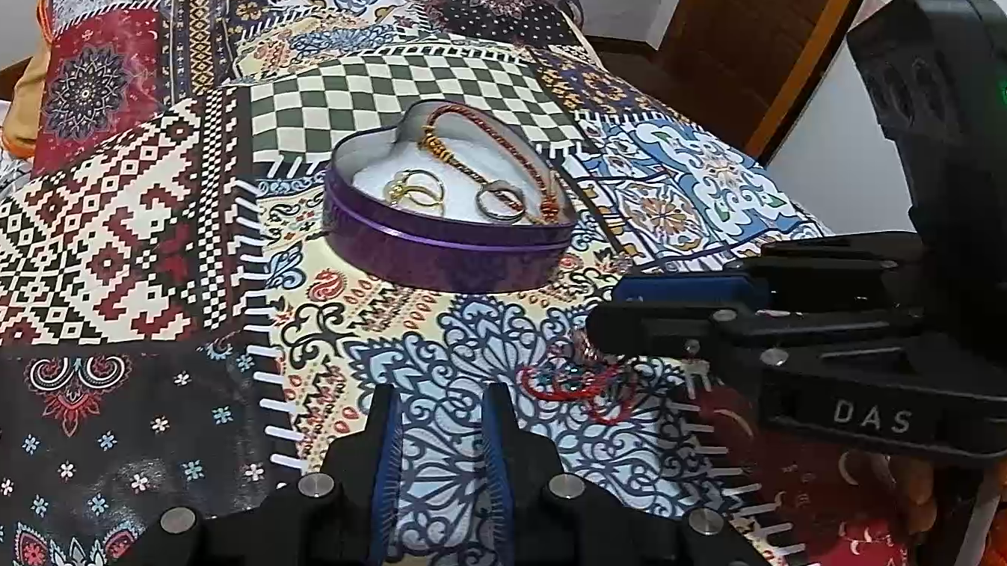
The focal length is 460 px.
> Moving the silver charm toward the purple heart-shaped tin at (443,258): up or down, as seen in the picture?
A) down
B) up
B)
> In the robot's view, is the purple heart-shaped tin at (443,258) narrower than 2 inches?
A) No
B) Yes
A)
